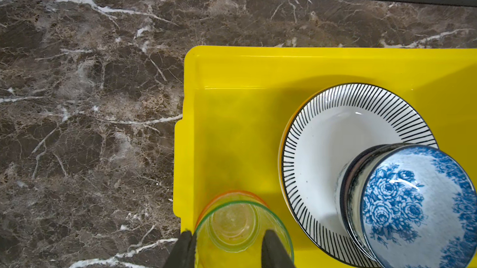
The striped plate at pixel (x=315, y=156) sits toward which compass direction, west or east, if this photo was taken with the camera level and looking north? east
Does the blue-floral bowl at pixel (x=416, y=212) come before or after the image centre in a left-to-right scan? after
